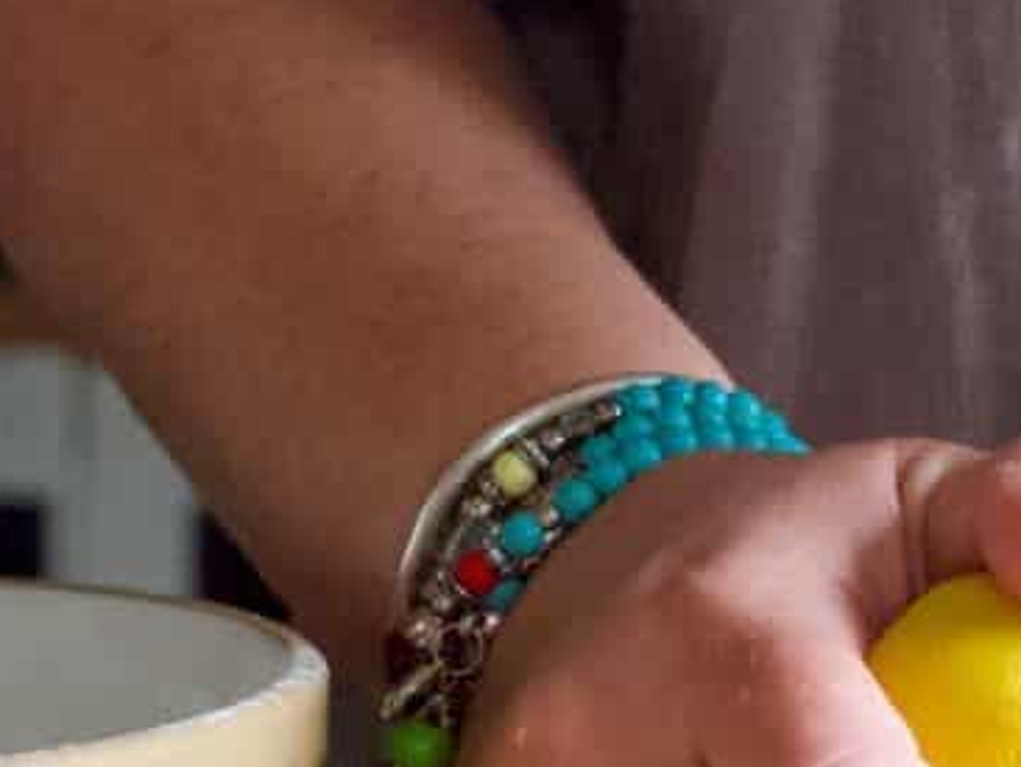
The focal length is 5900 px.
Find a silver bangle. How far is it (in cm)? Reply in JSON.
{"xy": [478, 467], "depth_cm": 81.2}
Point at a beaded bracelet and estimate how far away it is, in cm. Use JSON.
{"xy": [525, 531], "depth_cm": 80.5}
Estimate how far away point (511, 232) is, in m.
0.858
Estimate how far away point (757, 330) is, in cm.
93.3
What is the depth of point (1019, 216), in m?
0.913
